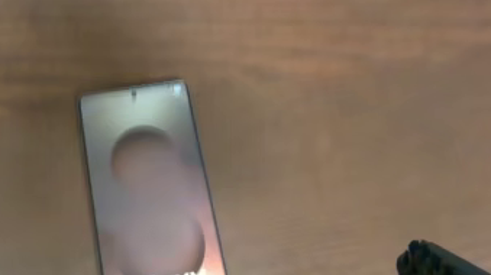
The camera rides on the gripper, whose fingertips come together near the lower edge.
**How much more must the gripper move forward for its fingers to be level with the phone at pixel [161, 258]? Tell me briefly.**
Roughly 14.9 centimeters.

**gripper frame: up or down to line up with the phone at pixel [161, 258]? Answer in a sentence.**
Go down.

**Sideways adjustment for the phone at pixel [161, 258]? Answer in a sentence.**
My estimate is 1.0 centimeters left.

